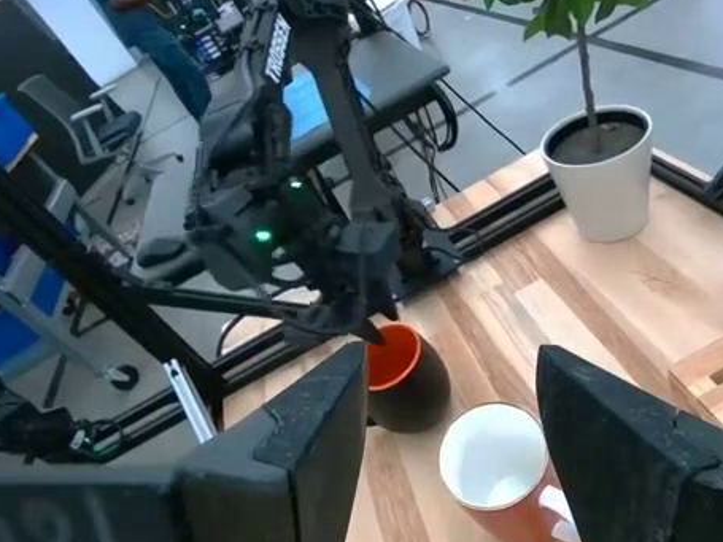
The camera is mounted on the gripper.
does pixel 355,229 exceed 100 cm in distance from the camera
1: No
2: Yes
1

is pixel 386,70 closer than 200 cm to the camera
1: No
2: Yes
2

How do pixel 248,112 and pixel 415,342 compare, which is closer to the camera?
1: pixel 248,112
2: pixel 415,342
1

